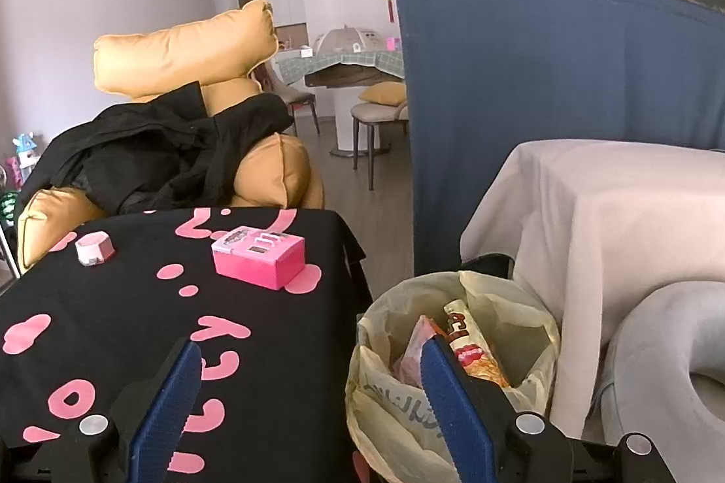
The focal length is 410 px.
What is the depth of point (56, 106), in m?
2.268
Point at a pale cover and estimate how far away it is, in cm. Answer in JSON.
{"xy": [637, 228], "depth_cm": 30.8}
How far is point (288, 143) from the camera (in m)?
0.816
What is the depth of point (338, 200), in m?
2.302
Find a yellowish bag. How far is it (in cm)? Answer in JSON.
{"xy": [389, 385], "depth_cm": 33.6}
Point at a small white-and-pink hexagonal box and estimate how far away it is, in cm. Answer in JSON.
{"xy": [95, 249], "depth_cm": 60.8}
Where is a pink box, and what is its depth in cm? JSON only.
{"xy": [258, 254], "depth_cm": 51.9}
